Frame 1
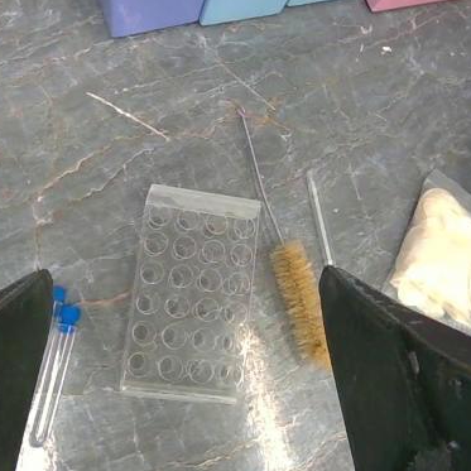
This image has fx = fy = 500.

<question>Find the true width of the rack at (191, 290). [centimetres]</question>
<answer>The rack at (191, 290): about 8.2 centimetres.</answer>
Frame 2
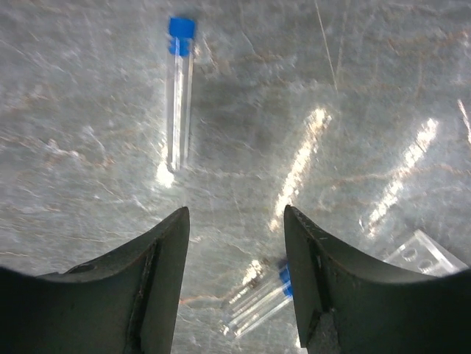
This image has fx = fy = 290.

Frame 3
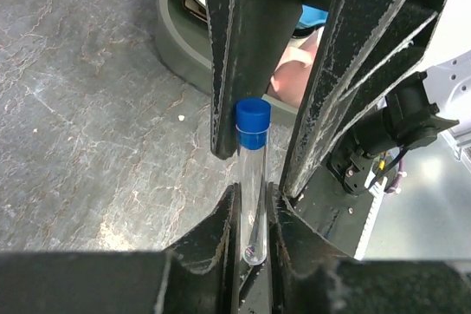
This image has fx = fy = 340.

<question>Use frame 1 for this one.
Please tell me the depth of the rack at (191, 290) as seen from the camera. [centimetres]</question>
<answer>That's 34.3 centimetres.</answer>
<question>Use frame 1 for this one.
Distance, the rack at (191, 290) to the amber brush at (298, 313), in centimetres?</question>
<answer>Roughly 7.6 centimetres.</answer>
